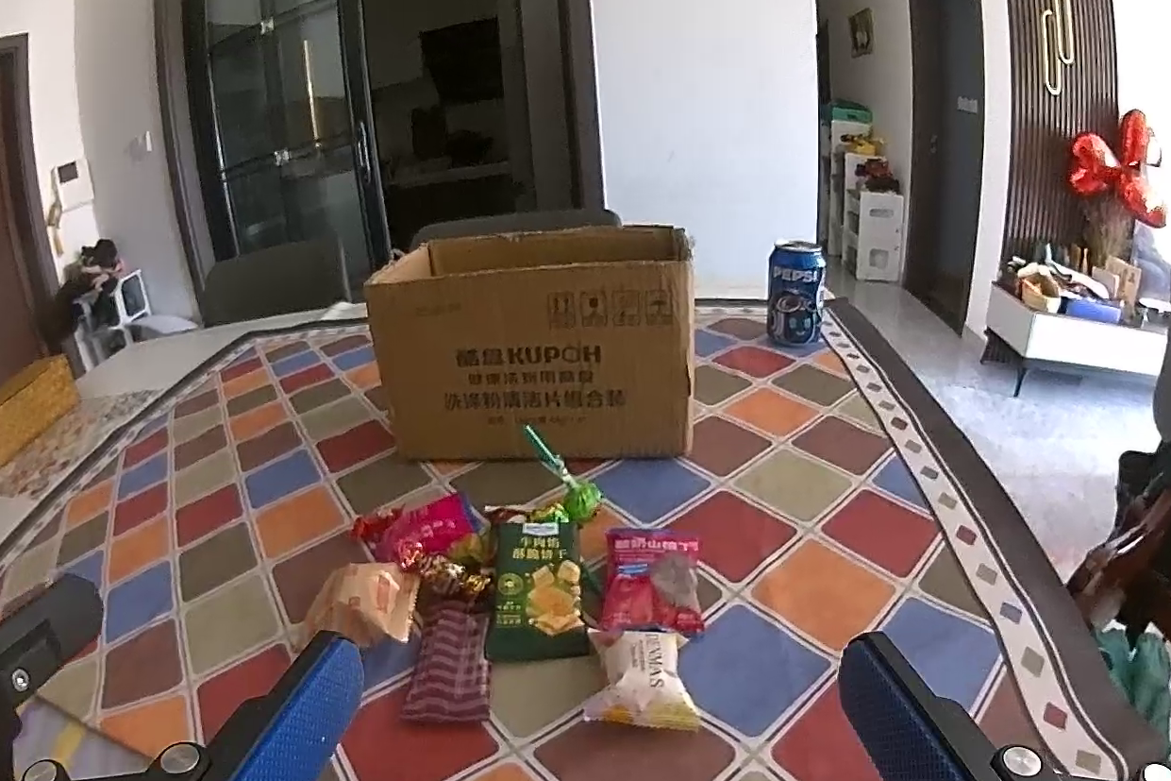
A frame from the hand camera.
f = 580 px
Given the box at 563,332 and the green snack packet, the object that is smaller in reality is the green snack packet.
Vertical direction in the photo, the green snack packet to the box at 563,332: up.
